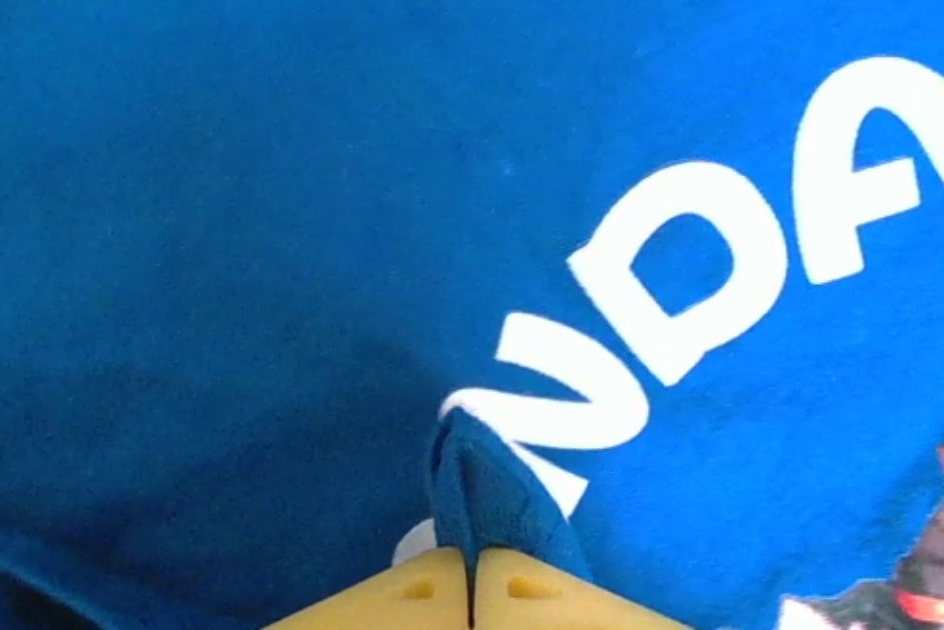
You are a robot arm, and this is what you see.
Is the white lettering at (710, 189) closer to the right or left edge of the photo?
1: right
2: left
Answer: 1: right
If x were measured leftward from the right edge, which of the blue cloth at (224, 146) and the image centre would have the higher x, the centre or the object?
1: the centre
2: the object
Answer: 2: the object
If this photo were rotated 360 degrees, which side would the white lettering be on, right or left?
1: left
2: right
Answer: 2: right
